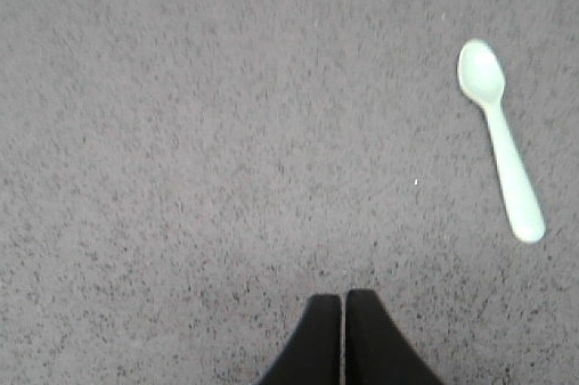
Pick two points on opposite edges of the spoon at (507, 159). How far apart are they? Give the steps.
True size ≈ 15.6 cm
Edge pixels: (468, 42), (535, 241)
Apparent size = sqrt((535 - 468)^2 + (241 - 42)^2) = 210 px
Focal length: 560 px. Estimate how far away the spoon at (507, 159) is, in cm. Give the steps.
Distance from the camera = focal length * true size / apparent size = 560 * 15.6 / 210 = 41.6 cm
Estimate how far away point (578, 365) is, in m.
0.346
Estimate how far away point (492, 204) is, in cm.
38.7
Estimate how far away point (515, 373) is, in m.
0.344
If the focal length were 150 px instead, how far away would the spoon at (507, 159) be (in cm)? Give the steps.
Distance from the camera = focal length * true size / apparent size = 150 * 15.6 / 210 = 11.1 cm
